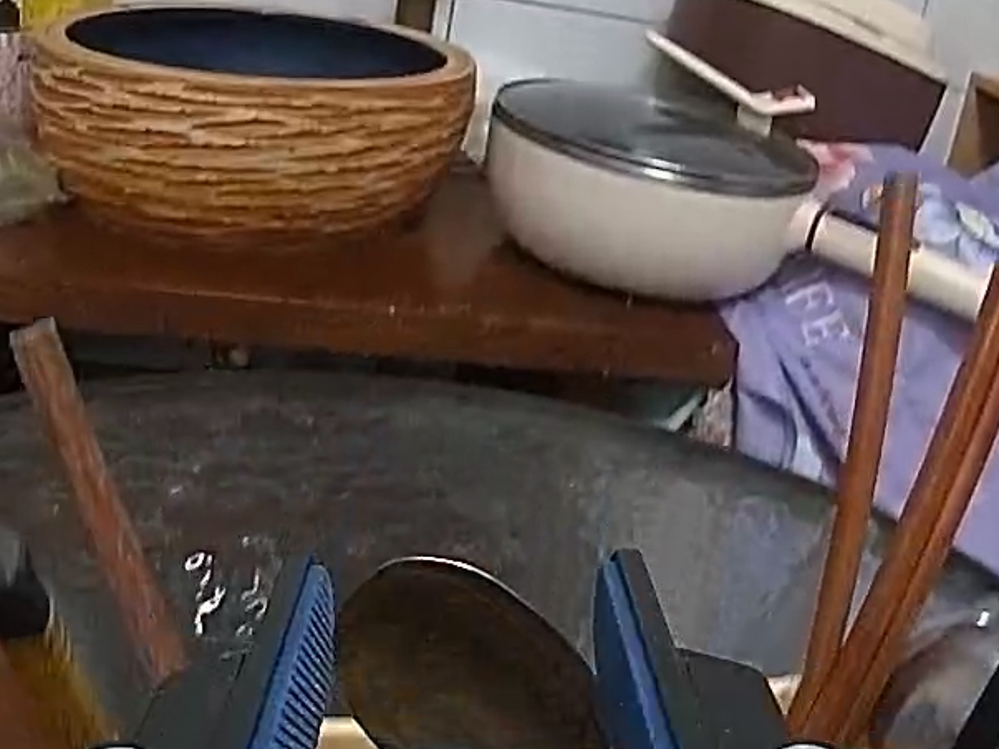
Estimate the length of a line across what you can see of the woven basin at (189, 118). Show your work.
Physical size ≈ 34.4 cm
Edges: (33, 112), (460, 139)
Apparent size = sqrt((460 - 33)^2 + (139 - 112)^2) = 428 px
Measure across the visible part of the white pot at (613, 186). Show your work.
Physical size ≈ 25.2 cm
Edges: (488, 145), (786, 246)
Apparent size = sqrt((786 - 488)^2 + (246 - 145)^2) = 315 px
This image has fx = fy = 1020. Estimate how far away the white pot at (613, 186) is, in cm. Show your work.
Depth = focal length * physical size / apparent size = 1020 * 25.2 / 315 = 81.6 cm
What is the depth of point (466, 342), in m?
0.747
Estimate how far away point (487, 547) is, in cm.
49.8
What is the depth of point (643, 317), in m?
0.798
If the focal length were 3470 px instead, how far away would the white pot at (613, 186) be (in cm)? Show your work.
Depth = focal length * physical size / apparent size = 3470 * 25.2 / 315 = 277.6 cm
